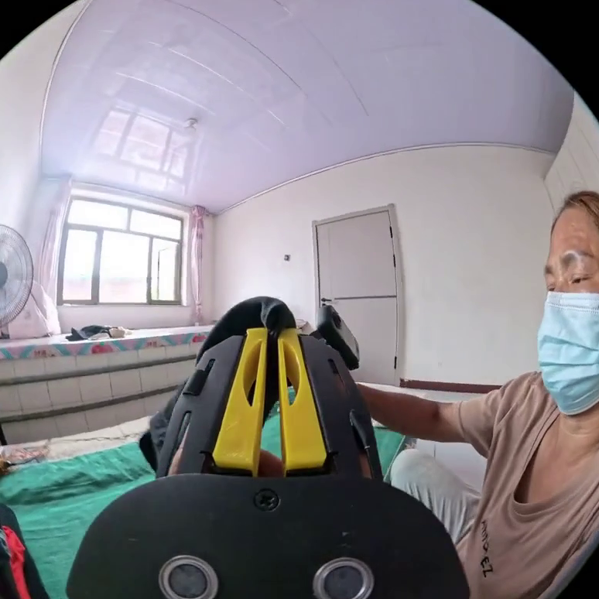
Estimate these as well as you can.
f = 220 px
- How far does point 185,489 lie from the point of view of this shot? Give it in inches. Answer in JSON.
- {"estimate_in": 1.4}
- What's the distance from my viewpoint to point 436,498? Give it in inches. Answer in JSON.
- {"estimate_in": 12.9}
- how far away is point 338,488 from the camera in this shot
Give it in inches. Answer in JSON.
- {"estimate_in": 1.7}
